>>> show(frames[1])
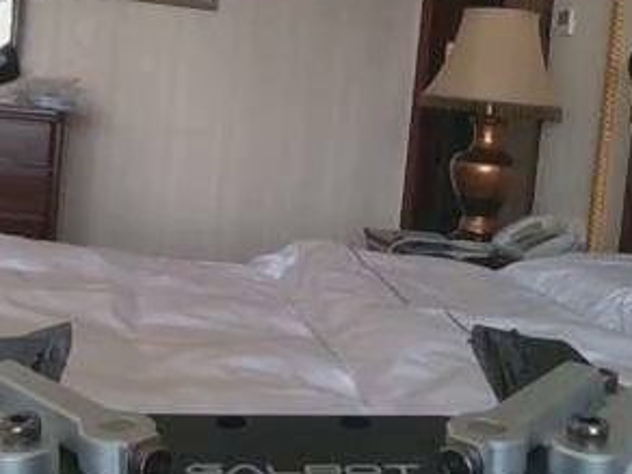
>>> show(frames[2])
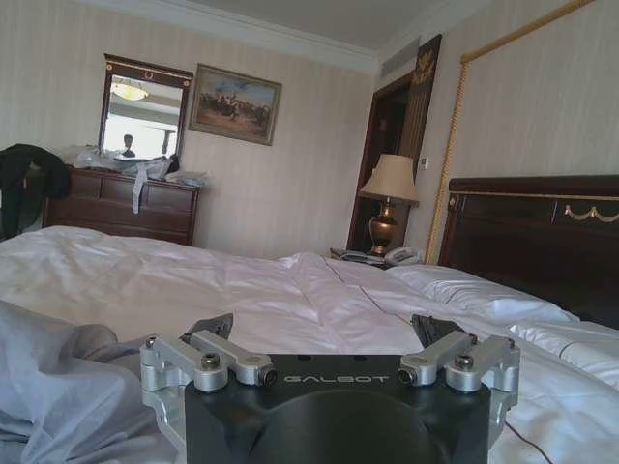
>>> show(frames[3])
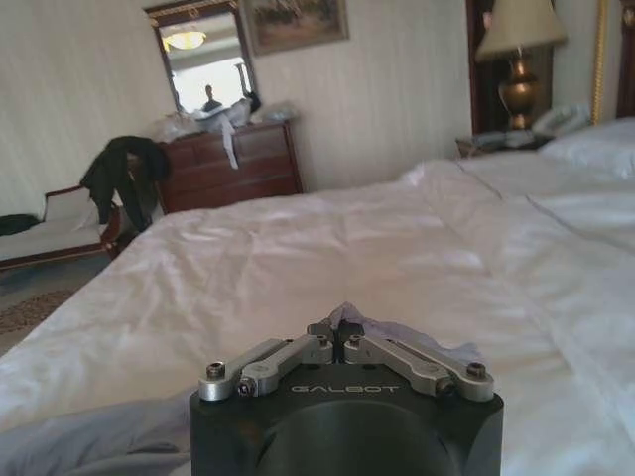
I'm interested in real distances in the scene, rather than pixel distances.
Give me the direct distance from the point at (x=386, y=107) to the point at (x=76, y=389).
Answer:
approximately 3.28 metres
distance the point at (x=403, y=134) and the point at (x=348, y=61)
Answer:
approximately 0.79 metres
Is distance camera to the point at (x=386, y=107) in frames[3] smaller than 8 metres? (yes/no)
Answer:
yes
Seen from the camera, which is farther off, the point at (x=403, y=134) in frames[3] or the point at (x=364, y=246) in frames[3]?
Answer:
the point at (x=403, y=134) in frames[3]
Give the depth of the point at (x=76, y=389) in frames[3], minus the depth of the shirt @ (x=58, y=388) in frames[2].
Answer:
0.23 metres
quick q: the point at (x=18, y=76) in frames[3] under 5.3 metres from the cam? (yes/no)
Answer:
yes
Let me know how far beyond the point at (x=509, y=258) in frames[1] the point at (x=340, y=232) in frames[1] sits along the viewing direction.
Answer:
approximately 1.67 metres
